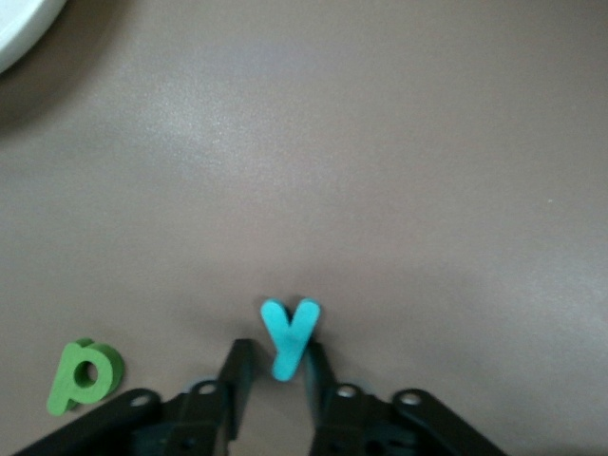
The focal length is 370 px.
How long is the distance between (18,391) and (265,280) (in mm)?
121

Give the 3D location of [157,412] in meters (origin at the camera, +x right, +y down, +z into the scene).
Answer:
(-0.046, 0.056, 0.112)

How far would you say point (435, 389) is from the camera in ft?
0.507

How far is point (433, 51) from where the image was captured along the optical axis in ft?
0.508

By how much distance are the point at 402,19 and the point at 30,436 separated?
0.798 ft

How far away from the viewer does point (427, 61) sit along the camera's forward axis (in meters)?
0.155

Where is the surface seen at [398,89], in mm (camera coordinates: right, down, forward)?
(39, -59, 155)

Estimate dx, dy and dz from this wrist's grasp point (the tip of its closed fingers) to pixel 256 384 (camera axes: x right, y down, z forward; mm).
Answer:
(-11, 7, -6)

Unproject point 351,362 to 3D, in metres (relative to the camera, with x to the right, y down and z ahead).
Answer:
(0.019, 0.057, 0.156)

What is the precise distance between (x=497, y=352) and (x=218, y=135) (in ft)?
0.493

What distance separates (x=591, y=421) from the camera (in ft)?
0.499

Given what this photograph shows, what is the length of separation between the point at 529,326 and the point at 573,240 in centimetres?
4.0

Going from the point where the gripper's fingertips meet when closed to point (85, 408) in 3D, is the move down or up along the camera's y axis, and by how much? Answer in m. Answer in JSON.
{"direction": "down", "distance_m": 0.020}

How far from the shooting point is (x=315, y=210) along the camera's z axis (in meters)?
0.156

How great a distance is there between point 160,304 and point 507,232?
0.151 metres

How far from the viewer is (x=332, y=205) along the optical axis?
15.6cm

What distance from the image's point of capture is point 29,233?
0.528 ft

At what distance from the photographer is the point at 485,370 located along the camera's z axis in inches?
6.05

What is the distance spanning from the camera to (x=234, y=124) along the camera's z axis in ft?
0.517

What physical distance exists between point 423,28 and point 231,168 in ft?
0.331

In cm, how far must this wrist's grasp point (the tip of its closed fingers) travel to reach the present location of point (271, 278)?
3.9

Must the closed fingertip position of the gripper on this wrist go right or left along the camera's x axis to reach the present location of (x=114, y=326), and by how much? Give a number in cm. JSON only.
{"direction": "left", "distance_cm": 7.3}
